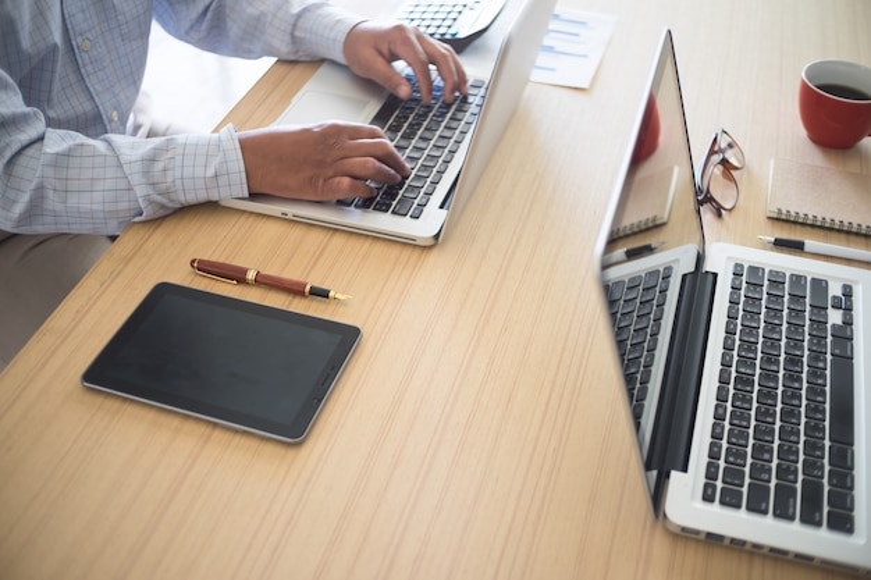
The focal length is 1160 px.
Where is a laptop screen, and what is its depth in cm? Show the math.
Position in the image: (651, 252)
Endpoints: (656, 506), (668, 31)
Span in the image = √((668 − 656)² + (506 − 31)²) = 475 px
Actual span ≈ 46.8 cm
Distance = focal length × actual span ÷ span in the image = 1160 × 46.8 ÷ 475 = 114.3 cm
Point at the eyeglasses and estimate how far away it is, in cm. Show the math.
Position in the image: (720, 173)
Endpoints: (717, 214), (725, 130)
Span in the image = √((725 − 717)² + (214 − 130)²) = 84 px
Actual span ≈ 10.1 cm
Distance = focal length × actual span ÷ span in the image = 1160 × 10.1 ÷ 84 = 139.5 cm
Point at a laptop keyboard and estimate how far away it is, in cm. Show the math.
Position in the image: (785, 401)
Endpoints: (785, 273), (788, 520)
Span in the image = √((788 − 785)² + (520 − 273)²) = 247 px
Actual span ≈ 24.2 cm
Distance = focal length × actual span ÷ span in the image = 1160 × 24.2 ÷ 247 = 113.7 cm
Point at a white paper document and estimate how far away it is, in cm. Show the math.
Position in the image: (572, 47)
Endpoints: (547, 82), (597, 14)
Span in the image = √((597 − 547)² + (82 − 14)²) = 84 px
Actual span ≈ 11.8 cm
Distance = focal length × actual span ÷ span in the image = 1160 × 11.8 ÷ 84 = 163.0 cm
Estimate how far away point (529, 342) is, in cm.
122.5
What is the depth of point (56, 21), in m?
1.55
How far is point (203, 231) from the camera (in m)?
1.36
